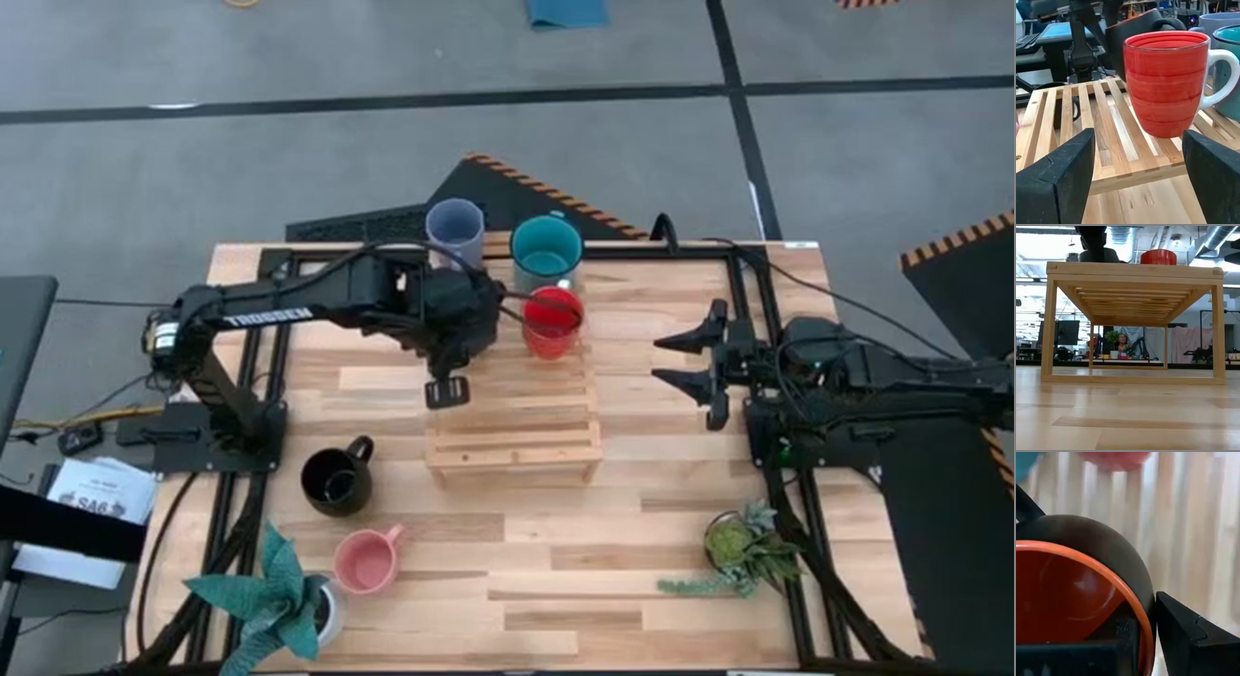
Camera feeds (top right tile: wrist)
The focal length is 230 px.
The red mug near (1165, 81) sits 0.215m from the camera.
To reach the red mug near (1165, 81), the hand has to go right.
